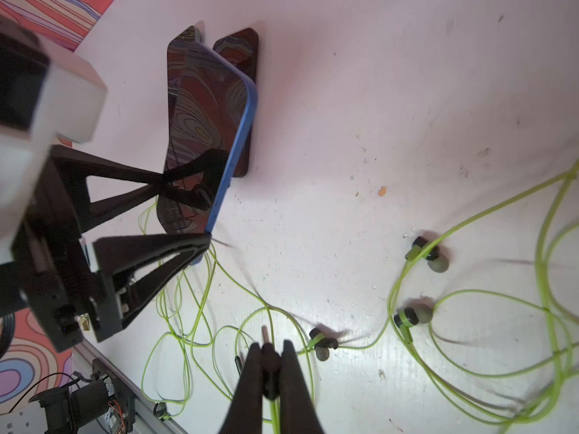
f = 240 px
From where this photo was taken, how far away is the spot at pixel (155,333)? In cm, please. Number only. 39.9
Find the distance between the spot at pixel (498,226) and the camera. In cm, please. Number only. 16.1
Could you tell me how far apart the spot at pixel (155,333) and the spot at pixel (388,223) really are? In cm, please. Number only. 40.9
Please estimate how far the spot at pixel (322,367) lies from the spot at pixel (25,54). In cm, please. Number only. 27.0
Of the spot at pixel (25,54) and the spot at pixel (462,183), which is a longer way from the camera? spot at pixel (462,183)
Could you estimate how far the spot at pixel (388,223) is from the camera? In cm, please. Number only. 19.6
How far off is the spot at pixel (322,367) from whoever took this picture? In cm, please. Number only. 22.9
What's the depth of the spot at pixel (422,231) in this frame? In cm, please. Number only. 18.4
